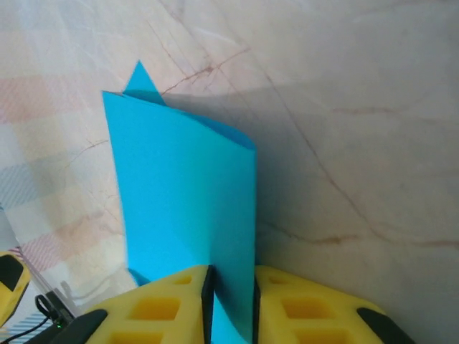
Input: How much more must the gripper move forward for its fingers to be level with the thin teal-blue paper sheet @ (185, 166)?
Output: 15 millimetres
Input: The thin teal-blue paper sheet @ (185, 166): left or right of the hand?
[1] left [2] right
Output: [1]
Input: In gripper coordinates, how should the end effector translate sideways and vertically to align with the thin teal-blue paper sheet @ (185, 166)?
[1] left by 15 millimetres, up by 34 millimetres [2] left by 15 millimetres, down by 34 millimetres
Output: [1]
